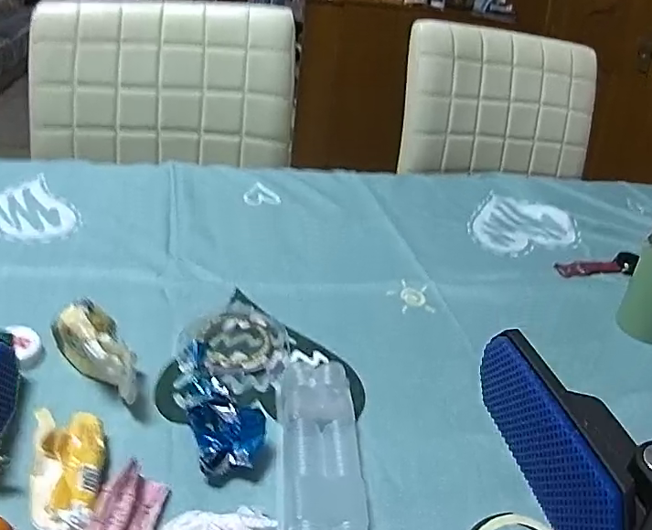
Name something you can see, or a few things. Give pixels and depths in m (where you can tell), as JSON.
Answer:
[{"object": "clear plastic tray", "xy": [325, 479]}, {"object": "blue foil wrapper", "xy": [229, 429], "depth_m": 0.333}, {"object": "yellow packet", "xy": [69, 461], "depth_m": 0.285}]

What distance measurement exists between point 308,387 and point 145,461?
117mm

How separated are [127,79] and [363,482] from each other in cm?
65.4

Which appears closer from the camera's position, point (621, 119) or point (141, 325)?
point (141, 325)

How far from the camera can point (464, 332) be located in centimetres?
48.8

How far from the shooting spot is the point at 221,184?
2.221 feet

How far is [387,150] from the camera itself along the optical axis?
2219 millimetres

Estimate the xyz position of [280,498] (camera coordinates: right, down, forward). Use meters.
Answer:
(-0.023, 0.140, 0.317)

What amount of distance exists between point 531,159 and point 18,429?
3.022 ft

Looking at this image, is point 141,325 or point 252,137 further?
point 252,137

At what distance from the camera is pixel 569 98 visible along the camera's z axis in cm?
94.2

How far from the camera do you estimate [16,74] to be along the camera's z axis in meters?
3.374

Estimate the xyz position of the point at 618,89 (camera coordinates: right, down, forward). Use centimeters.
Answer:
(101.0, -55.0, 166.2)

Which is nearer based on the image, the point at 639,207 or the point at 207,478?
the point at 207,478

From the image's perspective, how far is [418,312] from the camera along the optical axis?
504 mm

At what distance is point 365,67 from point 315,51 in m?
0.199

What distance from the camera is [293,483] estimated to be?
1.019 feet

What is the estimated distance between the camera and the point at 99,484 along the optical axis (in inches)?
11.06
